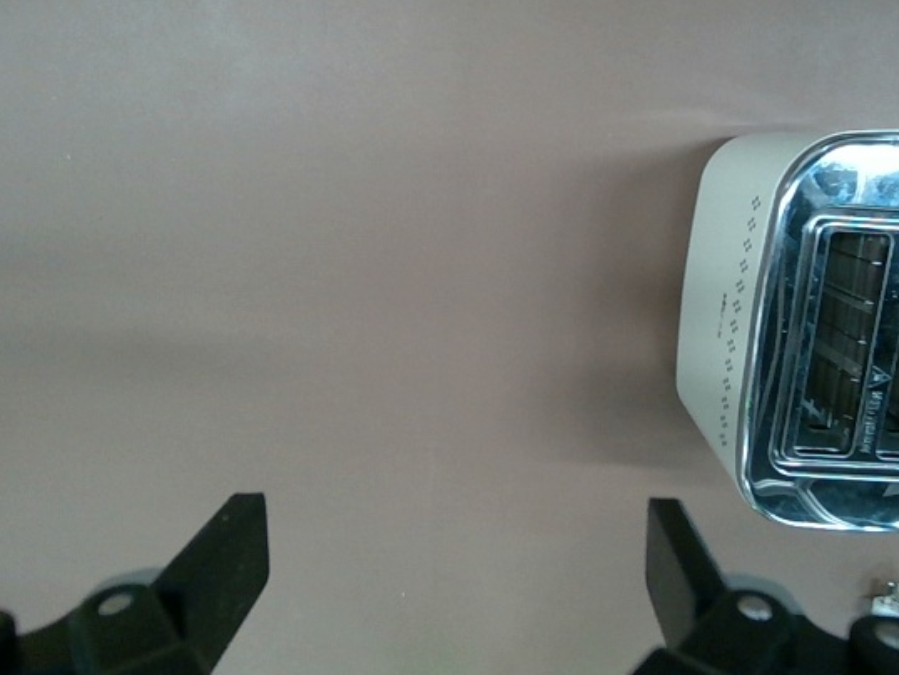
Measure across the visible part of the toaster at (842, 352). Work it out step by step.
True size ≈ 24.7 cm
Edges: (816, 526), (877, 130)
Size in pixels = √((877 − 816)² + (526 − 130)²) = 401 px
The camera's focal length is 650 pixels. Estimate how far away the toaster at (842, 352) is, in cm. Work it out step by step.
Depth = focal length × true size / size in pixels = 650 × 24.7 / 401 = 40.0 cm
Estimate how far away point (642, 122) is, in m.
0.53
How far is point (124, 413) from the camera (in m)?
0.58
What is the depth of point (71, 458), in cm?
59.1
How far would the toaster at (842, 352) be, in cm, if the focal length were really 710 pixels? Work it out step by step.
Depth = focal length × true size / size in pixels = 710 × 24.7 / 401 = 43.7 cm
